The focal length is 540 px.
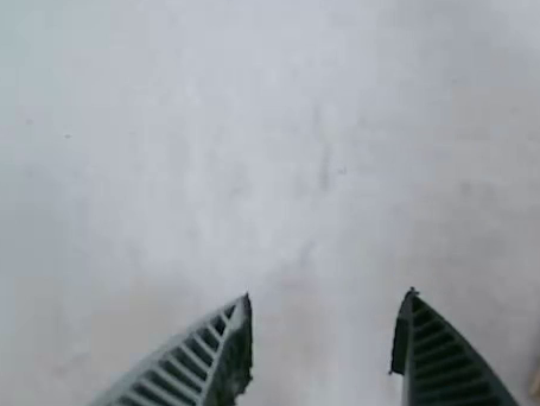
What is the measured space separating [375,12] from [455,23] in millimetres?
27

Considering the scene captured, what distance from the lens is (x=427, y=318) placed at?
0.399 ft

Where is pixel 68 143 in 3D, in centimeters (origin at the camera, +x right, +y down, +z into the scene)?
(-6.9, -2.0, 18.5)

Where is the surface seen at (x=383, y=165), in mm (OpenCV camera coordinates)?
(36, -12, 170)

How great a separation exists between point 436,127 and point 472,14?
0.046 metres

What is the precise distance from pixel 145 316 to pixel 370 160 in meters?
0.085

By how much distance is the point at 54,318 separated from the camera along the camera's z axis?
0.164m

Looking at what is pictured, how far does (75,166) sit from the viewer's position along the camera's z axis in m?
0.181

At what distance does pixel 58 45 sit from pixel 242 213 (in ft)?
0.316

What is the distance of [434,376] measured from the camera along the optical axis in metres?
0.103

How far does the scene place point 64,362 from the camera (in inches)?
6.26

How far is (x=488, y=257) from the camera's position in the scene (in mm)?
157

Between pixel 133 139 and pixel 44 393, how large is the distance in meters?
0.084

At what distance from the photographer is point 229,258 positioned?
16.5 cm

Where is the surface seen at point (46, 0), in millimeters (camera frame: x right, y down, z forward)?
(-85, -77, 208)

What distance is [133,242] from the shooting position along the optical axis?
0.170 meters

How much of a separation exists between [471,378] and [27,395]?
12.4cm

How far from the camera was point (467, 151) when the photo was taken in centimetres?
16.9
